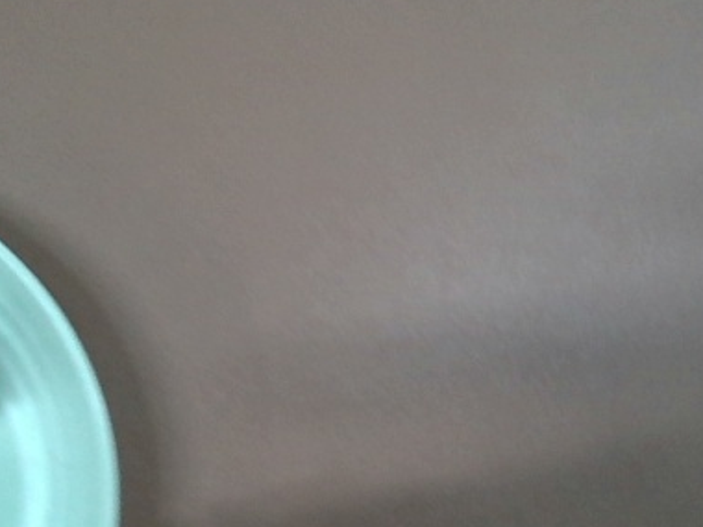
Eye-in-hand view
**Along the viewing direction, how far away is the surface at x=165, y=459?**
The depth at the surface at x=165, y=459 is 22.3 cm.

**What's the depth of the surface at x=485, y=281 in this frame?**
The surface at x=485, y=281 appears at a camera distance of 25.8 cm.

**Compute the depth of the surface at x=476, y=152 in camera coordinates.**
The surface at x=476, y=152 appears at a camera distance of 26.5 cm.

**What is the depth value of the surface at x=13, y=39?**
The z-distance from the camera to the surface at x=13, y=39 is 23.5 cm.

